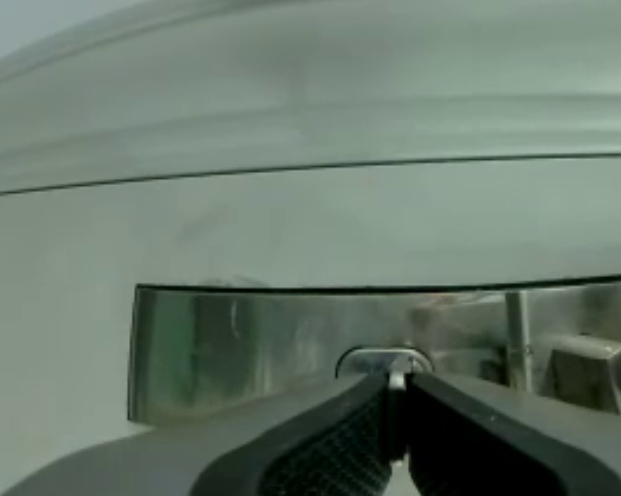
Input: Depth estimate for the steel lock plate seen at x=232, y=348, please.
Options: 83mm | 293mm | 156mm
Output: 156mm
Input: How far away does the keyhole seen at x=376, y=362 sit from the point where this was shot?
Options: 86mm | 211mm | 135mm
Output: 135mm
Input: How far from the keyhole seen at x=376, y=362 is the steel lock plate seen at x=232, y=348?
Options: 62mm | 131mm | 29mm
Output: 62mm
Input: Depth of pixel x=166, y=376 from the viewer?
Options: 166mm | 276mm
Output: 166mm
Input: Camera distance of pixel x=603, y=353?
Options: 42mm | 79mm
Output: 79mm
